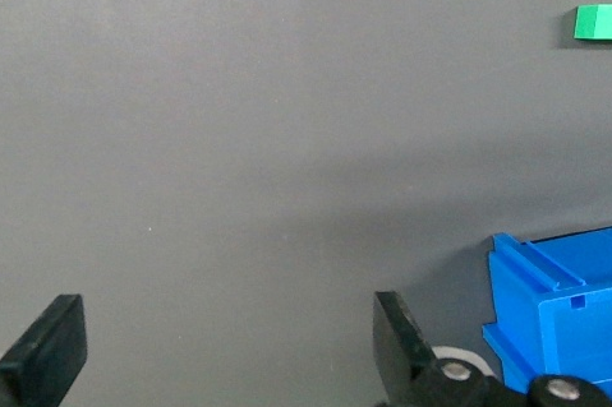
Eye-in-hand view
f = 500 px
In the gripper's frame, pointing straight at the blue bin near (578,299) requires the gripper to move down.
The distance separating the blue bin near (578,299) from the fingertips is 16.0 in.
